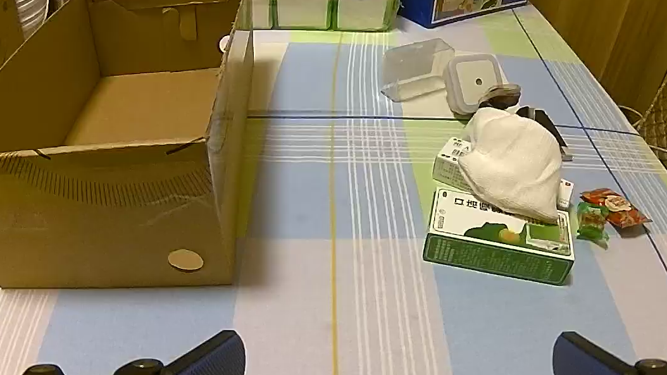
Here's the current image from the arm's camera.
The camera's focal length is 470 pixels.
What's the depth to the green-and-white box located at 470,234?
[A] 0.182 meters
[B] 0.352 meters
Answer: B
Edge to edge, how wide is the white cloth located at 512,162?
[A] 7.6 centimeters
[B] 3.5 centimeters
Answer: A
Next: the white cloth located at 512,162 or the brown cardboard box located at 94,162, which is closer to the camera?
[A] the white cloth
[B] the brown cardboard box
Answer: B
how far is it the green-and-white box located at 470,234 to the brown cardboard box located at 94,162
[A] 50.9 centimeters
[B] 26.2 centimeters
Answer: B
